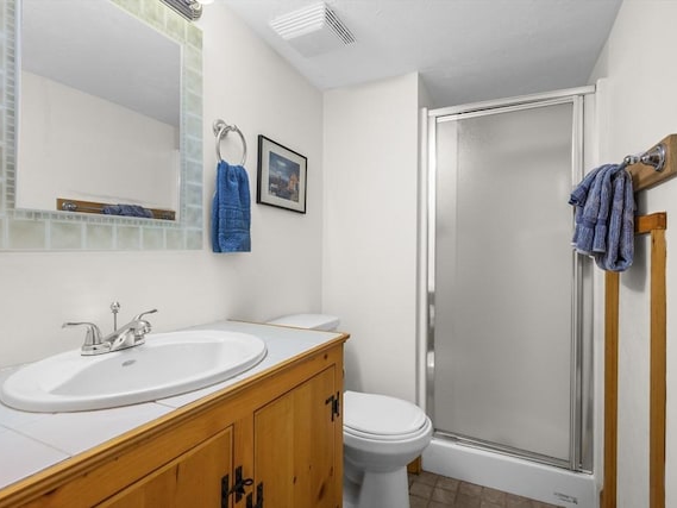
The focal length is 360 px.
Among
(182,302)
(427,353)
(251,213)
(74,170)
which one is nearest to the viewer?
(74,170)

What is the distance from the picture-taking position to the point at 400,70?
2.04m

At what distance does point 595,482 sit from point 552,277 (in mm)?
994

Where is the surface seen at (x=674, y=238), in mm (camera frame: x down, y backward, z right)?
(-41, -931, 895)

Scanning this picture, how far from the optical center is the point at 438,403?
208 centimetres

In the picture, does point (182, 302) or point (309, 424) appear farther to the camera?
point (182, 302)

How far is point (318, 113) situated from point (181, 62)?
1.03 metres

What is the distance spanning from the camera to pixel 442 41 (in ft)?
5.80

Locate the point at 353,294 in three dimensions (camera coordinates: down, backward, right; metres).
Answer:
(0.25, -2.21, 0.10)

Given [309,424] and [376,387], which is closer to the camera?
[309,424]

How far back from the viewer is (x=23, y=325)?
3.14 feet

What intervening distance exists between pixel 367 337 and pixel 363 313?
5.7 inches

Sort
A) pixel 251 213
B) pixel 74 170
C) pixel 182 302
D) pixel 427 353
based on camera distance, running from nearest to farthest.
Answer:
pixel 74 170 → pixel 182 302 → pixel 251 213 → pixel 427 353

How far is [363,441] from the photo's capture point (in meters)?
1.49

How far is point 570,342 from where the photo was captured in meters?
1.80

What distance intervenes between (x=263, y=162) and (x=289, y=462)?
4.29 ft

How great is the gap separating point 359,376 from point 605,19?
2155 mm

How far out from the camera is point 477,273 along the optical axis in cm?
200

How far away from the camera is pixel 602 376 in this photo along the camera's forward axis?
1690mm

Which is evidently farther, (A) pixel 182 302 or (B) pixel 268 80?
(B) pixel 268 80

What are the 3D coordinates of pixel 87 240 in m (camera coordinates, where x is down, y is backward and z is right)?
(-0.04, -1.08, -0.74)

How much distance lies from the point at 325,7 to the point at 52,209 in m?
1.28

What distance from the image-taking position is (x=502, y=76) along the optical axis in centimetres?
209
